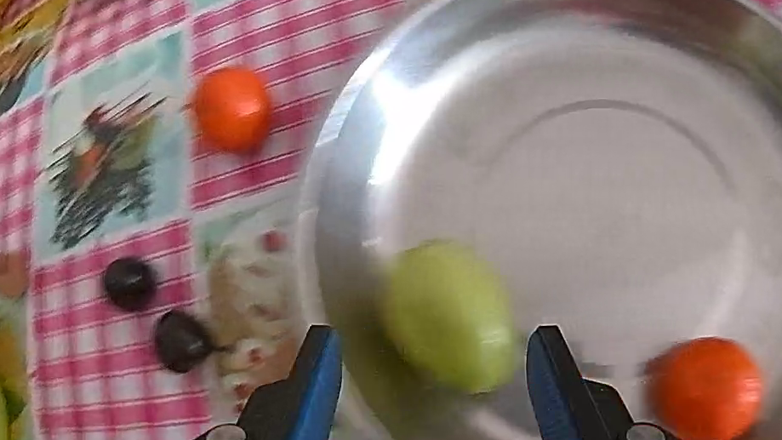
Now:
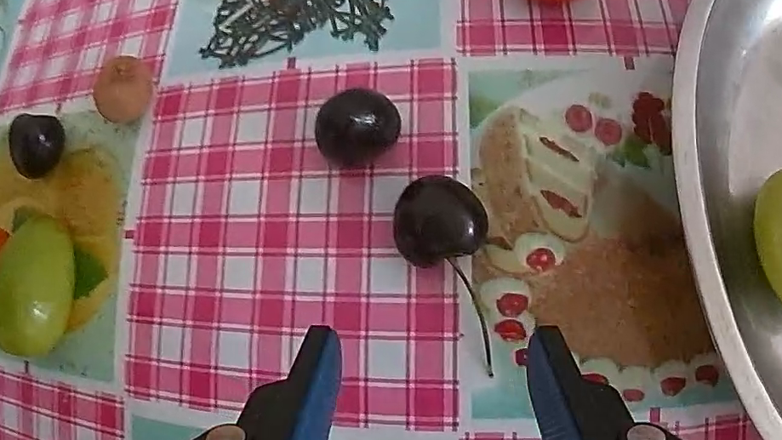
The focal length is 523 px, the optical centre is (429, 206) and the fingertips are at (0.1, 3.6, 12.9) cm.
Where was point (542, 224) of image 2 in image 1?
[254, 329]
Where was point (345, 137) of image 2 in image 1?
[124, 292]
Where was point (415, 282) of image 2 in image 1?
[184, 384]
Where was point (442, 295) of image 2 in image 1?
[199, 391]
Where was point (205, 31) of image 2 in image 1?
[52, 222]
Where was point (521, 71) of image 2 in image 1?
[231, 214]
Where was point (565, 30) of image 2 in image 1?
[262, 170]
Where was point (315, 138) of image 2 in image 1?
[106, 297]
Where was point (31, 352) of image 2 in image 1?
out of view
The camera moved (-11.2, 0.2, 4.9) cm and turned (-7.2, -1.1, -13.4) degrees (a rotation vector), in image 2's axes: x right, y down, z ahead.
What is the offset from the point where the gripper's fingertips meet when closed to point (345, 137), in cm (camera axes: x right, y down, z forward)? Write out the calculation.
Same point in image 1: (124, 292)
Lens distortion: too large to triangulate
Depth by eye ≈ 15.5 cm
Right of the camera = (x - centre x) · depth / focal length = (345 - 429) · 15.5 / 523 = -2.5 cm
Down from the camera = (y - centre y) · depth / focal length = (137 - 206) · 15.5 / 523 = -2.0 cm
Offset = (right, down, depth) - fingertips = (-2.5, -2.0, 15.5) - (0.1, 3.6, 12.9) = (-2.6, -5.6, 2.6) cm
Between the fingers? no
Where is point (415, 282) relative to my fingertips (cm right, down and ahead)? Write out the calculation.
Same point in image 1: (184, 384)
Lens distortion: too large to triangulate
Depth by eye ≈ 16.1 cm
Right of the camera = (x - centre x) · depth / focal length = (415 - 429) · 16.1 / 523 = -0.4 cm
Down from the camera = (y - centre y) · depth / focal length = (282 - 206) · 16.1 / 523 = 2.3 cm
Offset = (right, down, depth) - fingertips = (-0.4, 2.3, 16.1) - (0.1, 3.6, 12.9) = (-0.5, -1.3, 3.2) cm
Between the fingers? no
